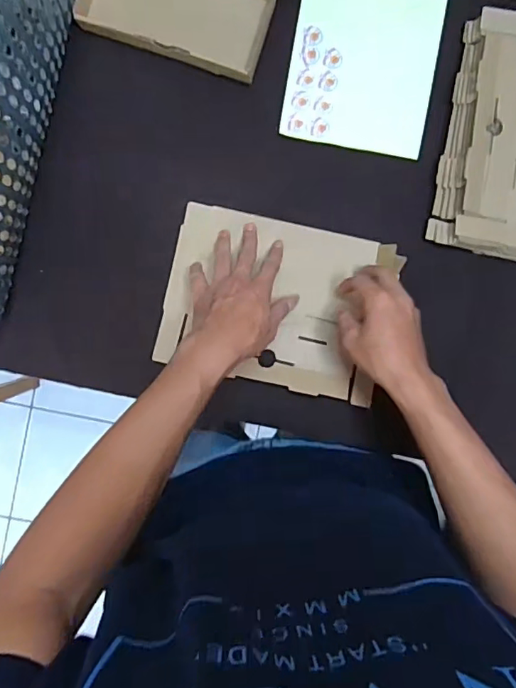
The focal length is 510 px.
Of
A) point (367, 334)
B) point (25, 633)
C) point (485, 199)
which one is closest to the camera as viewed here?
point (25, 633)

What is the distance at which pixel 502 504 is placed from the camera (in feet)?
1.319

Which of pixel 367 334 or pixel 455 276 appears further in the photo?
pixel 455 276

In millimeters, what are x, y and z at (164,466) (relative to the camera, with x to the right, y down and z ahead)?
(-74, 96, 419)

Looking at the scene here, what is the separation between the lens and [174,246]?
58.6 cm

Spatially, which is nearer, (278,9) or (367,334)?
(367,334)

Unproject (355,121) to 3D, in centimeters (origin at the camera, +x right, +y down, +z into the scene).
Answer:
(11.3, -26.0, 56.7)

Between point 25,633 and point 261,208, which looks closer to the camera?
point 25,633

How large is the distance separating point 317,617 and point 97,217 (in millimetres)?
484

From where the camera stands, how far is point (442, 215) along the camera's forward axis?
55.7 cm

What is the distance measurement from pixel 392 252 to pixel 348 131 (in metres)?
0.152

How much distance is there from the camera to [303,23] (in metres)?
0.562

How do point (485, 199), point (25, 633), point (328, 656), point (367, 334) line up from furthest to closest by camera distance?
point (485, 199) → point (367, 334) → point (25, 633) → point (328, 656)

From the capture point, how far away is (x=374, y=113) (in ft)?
1.854

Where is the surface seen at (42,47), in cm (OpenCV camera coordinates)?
(-21.0, -29.1, 48.2)

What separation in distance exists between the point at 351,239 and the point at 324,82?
0.617 ft

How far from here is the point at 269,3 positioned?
1.801 ft

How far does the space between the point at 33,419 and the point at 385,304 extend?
120.0 cm

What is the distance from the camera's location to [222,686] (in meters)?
0.199

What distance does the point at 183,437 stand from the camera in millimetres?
430

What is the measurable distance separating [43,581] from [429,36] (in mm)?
646

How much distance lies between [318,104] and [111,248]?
29.4 cm

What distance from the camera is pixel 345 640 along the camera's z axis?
0.231 meters
